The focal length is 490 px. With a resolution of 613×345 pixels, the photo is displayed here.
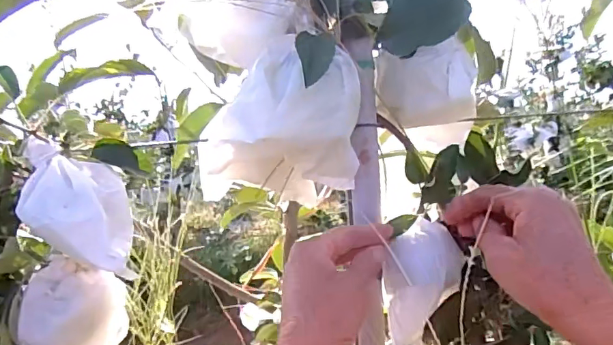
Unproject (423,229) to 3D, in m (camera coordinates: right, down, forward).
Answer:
(0.096, 0.047, 0.401)

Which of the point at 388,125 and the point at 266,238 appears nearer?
the point at 388,125

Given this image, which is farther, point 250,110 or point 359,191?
point 359,191

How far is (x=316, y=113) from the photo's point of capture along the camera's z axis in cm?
35.3

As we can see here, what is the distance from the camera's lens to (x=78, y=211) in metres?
0.356

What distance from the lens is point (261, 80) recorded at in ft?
1.153

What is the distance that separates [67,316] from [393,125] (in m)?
0.315

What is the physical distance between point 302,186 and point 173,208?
14.7 cm

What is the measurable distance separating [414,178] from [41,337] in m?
0.322

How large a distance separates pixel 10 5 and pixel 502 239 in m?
0.331

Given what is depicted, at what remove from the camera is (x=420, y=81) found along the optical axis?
399mm

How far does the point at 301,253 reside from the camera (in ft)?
1.106

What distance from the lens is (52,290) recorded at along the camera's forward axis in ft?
1.303

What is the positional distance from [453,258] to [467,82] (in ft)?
0.483

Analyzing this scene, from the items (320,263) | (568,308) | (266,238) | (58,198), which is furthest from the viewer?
(266,238)

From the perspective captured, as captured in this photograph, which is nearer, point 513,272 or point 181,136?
point 513,272

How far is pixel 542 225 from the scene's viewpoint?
0.307 m

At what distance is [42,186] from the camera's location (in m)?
0.368

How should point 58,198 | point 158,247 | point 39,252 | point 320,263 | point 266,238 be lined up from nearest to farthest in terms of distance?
point 320,263, point 58,198, point 39,252, point 158,247, point 266,238

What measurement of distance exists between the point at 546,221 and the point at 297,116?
0.179 meters

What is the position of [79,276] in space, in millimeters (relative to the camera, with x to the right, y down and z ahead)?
(-191, 88, 411)

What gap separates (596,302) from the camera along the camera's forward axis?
27.6 cm

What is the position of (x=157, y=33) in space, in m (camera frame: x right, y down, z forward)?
(-0.161, -0.150, 0.526)
